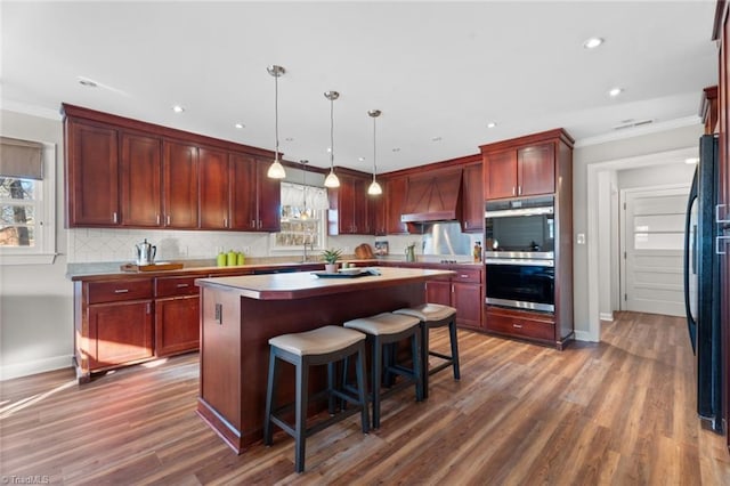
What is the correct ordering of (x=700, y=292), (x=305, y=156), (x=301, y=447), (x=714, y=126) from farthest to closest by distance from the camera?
(x=305, y=156), (x=714, y=126), (x=700, y=292), (x=301, y=447)

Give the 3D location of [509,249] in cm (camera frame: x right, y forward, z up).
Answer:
(183, 428, -8)

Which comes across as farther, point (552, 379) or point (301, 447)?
point (552, 379)

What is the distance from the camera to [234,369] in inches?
81.3

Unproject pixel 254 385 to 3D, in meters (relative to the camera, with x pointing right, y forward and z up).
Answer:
(-0.68, 2.09, -0.88)

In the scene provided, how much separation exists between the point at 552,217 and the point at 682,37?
2.04 m

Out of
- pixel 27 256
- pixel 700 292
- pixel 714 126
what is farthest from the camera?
pixel 27 256

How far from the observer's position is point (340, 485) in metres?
1.72

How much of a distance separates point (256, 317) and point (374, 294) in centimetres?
113

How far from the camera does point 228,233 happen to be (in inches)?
183

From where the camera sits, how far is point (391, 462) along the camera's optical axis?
190cm

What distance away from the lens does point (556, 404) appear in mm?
2566

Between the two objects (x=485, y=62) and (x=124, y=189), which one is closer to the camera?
(x=485, y=62)

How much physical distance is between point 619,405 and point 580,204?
8.28 feet

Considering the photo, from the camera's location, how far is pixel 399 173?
5.99 meters

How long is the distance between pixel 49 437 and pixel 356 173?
16.2 ft

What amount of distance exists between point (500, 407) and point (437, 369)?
539mm

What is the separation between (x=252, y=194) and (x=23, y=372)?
113 inches

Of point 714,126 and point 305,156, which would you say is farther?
point 305,156

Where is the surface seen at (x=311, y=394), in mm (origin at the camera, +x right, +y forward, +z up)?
(-381, 2426, -1086)

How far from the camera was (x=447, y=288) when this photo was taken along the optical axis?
4957 millimetres

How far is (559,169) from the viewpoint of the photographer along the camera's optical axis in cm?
392

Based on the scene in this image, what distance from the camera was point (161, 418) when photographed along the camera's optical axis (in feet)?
7.81
